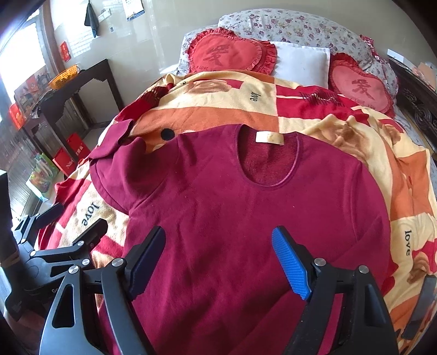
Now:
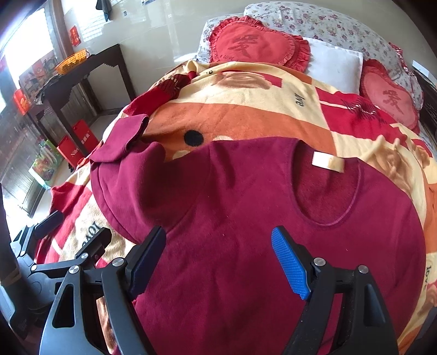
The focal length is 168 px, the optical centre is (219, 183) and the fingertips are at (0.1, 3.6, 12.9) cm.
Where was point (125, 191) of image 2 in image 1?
[116, 172]
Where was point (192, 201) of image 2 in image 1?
[164, 176]
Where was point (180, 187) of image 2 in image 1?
[156, 168]
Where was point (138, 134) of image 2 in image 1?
[126, 133]
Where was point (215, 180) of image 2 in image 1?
[182, 162]
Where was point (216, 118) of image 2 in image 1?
[184, 118]
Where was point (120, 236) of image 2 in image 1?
[112, 210]
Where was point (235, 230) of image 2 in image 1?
[194, 193]
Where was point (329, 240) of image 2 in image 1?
[275, 199]
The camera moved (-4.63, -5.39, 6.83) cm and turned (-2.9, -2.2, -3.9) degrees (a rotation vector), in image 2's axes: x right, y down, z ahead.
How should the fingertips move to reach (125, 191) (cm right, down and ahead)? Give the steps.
In image 1: (116, 172)
Lens distortion: too large to triangulate
Estimated depth ≈ 19.1 cm
Right of the camera ≈ -11.9 cm
Down from the camera ≈ 1.1 cm
From the fingertips = (right, down, depth) - fingertips = (-11.9, 1.1, 19.1) - (0.1, 3.6, 12.9) = (-12.0, -2.5, 6.2) cm
Between the fingers? no
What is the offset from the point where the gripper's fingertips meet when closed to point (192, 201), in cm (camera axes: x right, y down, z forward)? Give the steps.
In image 1: (164, 176)
Lens distortion: small
Corrected for the turn = (164, 176) rotated by (2.9, 2.2, 3.9) degrees = (172, 164)
Shift in y = 164 - 201 = -37 px
Pixels from centre = 164 - 183 = -19 px
Depth = (focal length * move down - pixels from centre * move ahead) / shift = (168 * (-5.39) - (-19) * 6.83) / (-37) = (-905.52 - (-129.77)) / (-37) = -775.75 / (-37) = 21.0 cm
Right of the camera = (x - centre x) * depth / focal length = (192 - 219) * 21.0 / 168 = -3.4 cm
Down from the camera = (y - centre y) * depth / focal length = (201 - 183) * 21.0 / 168 = 2.2 cm
From the fingertips = (right, down, depth) - fingertips = (-3.4, 2.2, 21.0) - (0.1, 3.6, 12.9) = (-3.5, -1.4, 8.1) cm
Between the fingers? no
